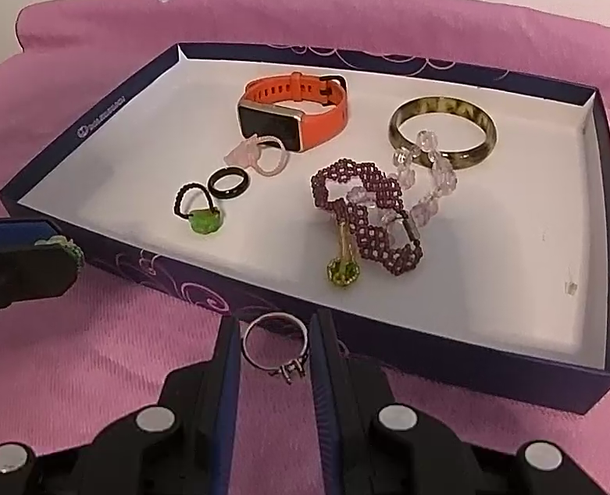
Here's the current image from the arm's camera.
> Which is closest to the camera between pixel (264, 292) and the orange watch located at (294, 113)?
Pixel (264, 292)
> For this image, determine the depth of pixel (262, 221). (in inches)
9.2 in
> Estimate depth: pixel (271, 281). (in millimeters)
207 mm
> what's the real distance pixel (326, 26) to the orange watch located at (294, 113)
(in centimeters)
15.2 cm
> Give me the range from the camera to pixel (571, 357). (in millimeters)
163 mm
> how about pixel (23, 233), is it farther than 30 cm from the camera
No
